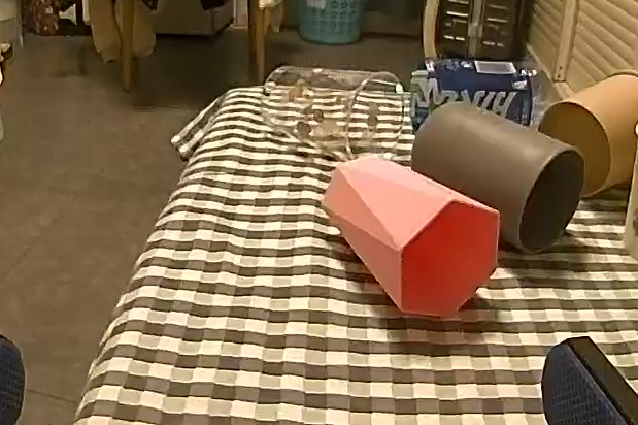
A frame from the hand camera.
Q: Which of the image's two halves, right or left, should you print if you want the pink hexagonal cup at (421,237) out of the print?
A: left
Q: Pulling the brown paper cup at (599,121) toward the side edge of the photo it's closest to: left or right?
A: right
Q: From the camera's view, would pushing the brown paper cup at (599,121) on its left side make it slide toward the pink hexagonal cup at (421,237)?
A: no
